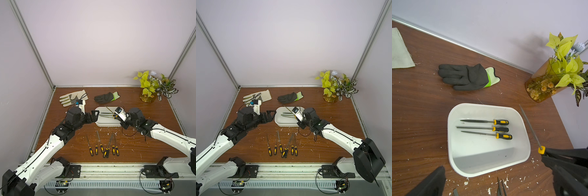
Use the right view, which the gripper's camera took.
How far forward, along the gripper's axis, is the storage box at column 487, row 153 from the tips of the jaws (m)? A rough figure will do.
About 0.17 m along the axis.
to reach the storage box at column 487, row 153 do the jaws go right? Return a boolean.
False
